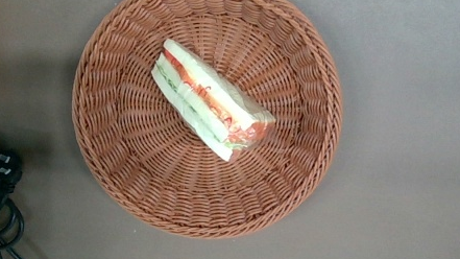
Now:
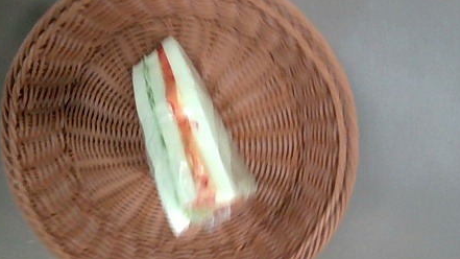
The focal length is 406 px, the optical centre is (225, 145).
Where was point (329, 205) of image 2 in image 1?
[328, 106]
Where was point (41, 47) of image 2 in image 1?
[86, 86]
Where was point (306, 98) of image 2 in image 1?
[280, 38]
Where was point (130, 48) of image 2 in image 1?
[144, 60]
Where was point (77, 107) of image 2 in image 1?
[125, 118]
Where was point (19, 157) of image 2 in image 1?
[103, 167]
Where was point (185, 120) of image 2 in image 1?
[200, 88]
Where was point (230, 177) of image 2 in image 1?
[245, 111]
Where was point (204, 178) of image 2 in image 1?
[228, 118]
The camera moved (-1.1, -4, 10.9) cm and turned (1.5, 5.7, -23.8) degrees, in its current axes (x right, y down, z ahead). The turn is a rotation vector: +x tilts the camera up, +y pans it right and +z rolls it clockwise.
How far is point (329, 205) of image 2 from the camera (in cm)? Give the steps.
Match in image 1: (328, 106)
Lens distortion: small
Without the rotation = (328, 106) rotated by (-1.5, -5.7, 23.8) degrees = (292, 153)
Disparity in y = 153 - 205 = -52 px
Pixels from centre = 153 - 145 = 8 px
Depth = (focal length * move down - pixels from centre * move ahead) / disparity = (406 * (-4) - 8 * 10.9) / (-52) = (-1624 - 87.2) / (-52) = -1711.2 / (-52) = 32.9 cm
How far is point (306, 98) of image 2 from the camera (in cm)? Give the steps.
Match in image 1: (280, 38)
Lens distortion: small
Without the rotation = (280, 38) rotated by (-1.5, -5.7, 23.8) degrees = (276, 73)
Disparity in x = 276 - 306 = -30 px
Pixels from centre = 276 - 225 = 51 px
Depth = (focal length * move right - pixels from centre * move ahead) / disparity = (406 * (-1.1) - 51 * 10.9) / (-30) = (-446.6 - 555.9) / (-30) = -1002.5 / (-30) = 33.4 cm
